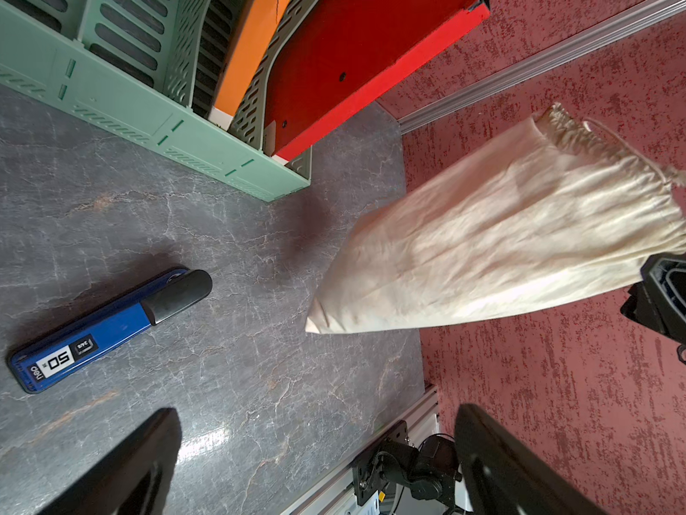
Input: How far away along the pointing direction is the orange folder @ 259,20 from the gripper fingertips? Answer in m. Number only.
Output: 0.180
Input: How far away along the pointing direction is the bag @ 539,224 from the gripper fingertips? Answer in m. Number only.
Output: 0.148
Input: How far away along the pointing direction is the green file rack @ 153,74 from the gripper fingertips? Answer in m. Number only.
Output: 0.313
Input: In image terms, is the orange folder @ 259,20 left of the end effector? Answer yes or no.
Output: yes
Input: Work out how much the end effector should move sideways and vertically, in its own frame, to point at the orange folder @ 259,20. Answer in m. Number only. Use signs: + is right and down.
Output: -0.040, -0.133
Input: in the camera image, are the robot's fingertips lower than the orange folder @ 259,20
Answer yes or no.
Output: yes
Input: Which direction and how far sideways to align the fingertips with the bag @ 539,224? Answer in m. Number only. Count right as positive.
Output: 0.172
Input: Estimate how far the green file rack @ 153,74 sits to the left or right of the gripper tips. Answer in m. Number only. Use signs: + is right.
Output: -0.183
